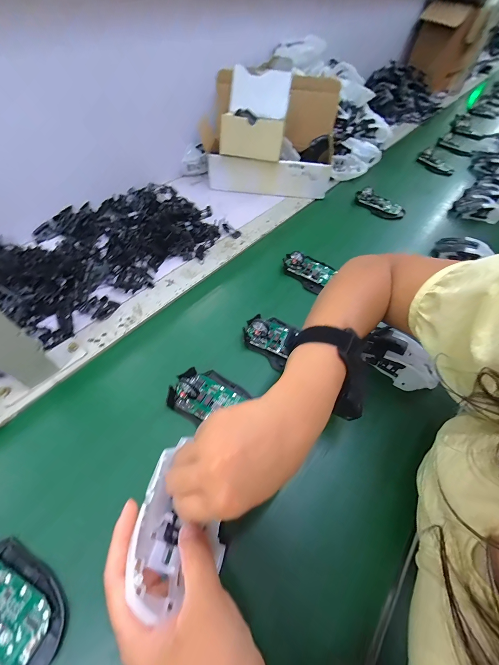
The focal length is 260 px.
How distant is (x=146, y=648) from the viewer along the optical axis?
14.9 centimetres

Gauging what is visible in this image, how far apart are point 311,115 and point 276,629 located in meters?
0.81

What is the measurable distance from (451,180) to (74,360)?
102.9cm

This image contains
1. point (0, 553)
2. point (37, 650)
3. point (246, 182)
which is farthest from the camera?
point (246, 182)

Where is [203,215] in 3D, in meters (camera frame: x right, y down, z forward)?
(-0.093, -0.238, 0.532)

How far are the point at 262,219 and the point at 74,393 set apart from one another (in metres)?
0.46

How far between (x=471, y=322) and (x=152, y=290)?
0.40m

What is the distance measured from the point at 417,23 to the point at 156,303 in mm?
2153

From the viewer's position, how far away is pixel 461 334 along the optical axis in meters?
0.21

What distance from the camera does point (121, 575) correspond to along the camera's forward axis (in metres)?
0.17

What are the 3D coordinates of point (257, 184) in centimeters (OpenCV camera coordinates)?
(1.7, -33.7, 59.7)

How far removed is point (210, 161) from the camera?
22.37 inches

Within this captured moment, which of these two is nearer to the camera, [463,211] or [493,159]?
[463,211]

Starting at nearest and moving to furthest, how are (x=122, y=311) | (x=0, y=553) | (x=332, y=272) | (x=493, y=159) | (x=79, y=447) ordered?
(x=0, y=553), (x=79, y=447), (x=122, y=311), (x=332, y=272), (x=493, y=159)

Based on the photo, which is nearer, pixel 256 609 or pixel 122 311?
pixel 256 609

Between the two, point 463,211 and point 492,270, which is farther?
point 463,211

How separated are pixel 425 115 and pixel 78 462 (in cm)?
161.2

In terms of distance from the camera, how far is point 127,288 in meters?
0.41

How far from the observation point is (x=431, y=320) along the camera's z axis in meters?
0.23

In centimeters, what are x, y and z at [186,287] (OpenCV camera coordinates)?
(-10.3, -7.3, 42.6)

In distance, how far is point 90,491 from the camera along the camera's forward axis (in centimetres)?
31.5

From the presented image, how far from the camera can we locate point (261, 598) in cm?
22.1

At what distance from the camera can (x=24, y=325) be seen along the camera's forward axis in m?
0.34
